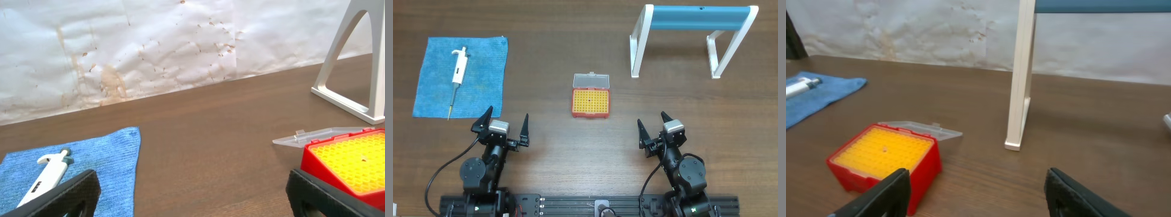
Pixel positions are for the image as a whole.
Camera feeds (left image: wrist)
Question: To get my fingers lined up with the box seen at <348, 162>, which way and how far do I move sideways? Round it. Tell me briefly.
Answer: About 0.18 m right.

Question: To get my fingers lined up with the cloth seen at <108, 157>, which way and how far do I move sideways? Round it. Tell me briefly.
Answer: About 0.17 m left.

Question: To get my fingers lined up with the pipette seen at <46, 177>, which way and how far do I move sideways? Round it. Tell me briefly.
Answer: About 0.25 m left.

Question: After going 0.095 m forward, am I still short of the pipette seen at <46, 177>? Reply YES or NO.
Answer: YES

